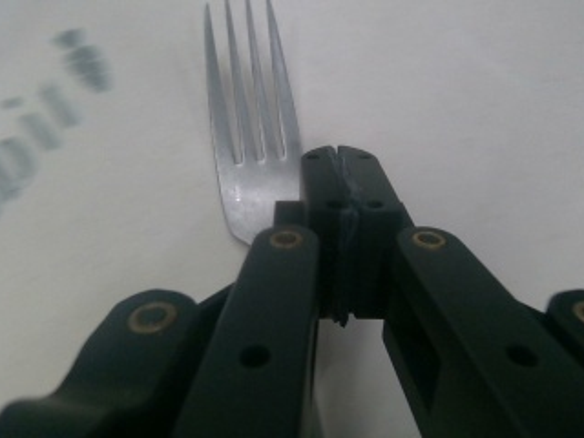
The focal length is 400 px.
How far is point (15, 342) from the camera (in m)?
0.095
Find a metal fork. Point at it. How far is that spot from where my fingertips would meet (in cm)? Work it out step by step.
Where the fingertips would meet: pixel (325, 202), depth ≈ 10.8 cm
Metal fork: pixel (258, 159), depth ≈ 10.9 cm
Forward = object depth - fingertip depth = 10.9 - 10.8 = 0.1 cm
Right of the fingertips ≈ -1.8 cm
Down from the fingertips ≈ -1.2 cm
Distance = √(forward² + right² + down²) = √(0.1² + (-1.8)² + (-1.2)²) = 2.2 cm
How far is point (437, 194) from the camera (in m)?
0.114
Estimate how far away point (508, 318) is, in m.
0.060
